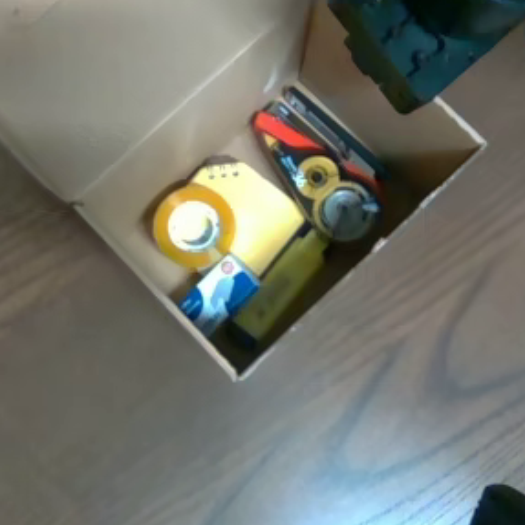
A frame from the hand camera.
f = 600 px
(1) How far off is the tape roll seen at x=192, y=214 from whoever took this picture?
Solution: The z-distance from the camera to the tape roll seen at x=192, y=214 is 40.2 centimeters.
(2) How broad is the tape roll seen at x=192, y=214?
Solution: A grasp on the tape roll seen at x=192, y=214 requires a jaw opening of about 5.5 centimeters.
